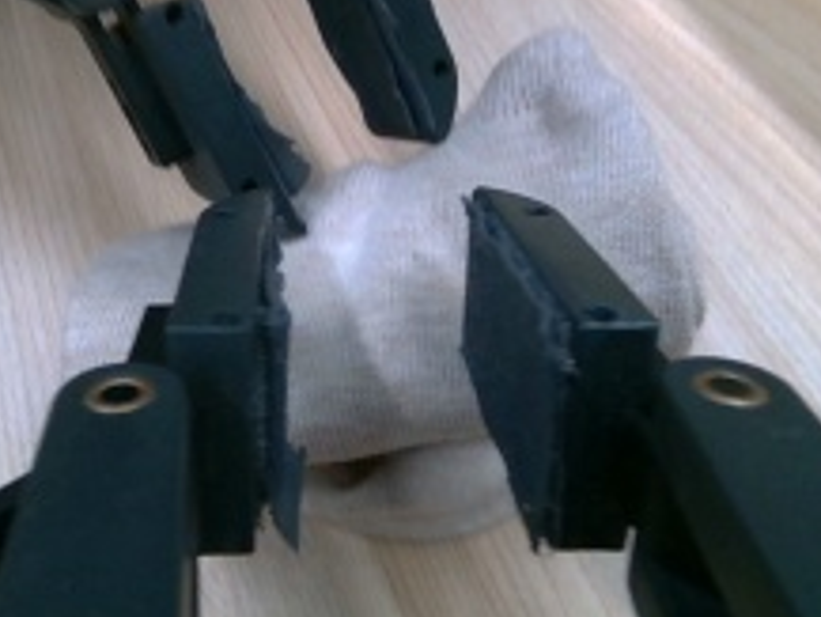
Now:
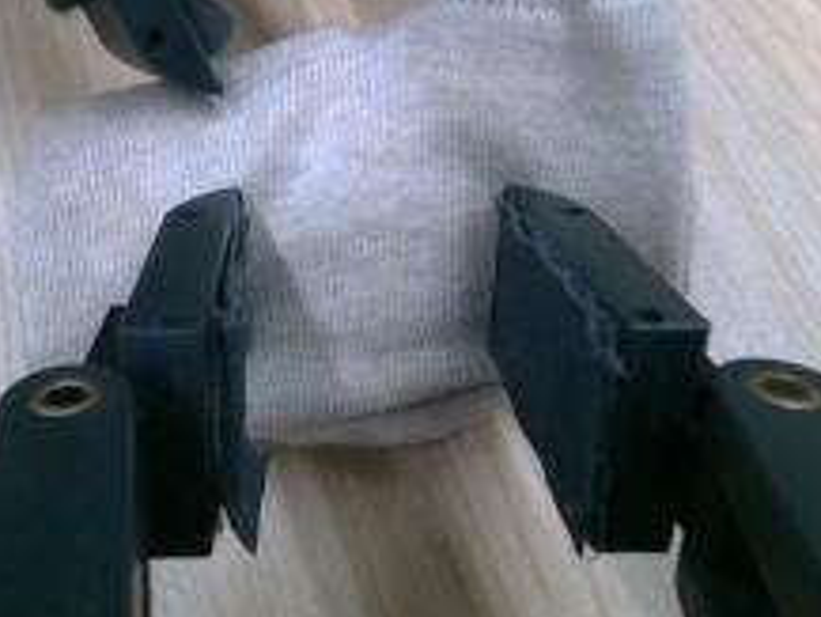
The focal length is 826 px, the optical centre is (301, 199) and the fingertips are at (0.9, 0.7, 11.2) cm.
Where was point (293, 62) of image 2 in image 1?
[335, 188]
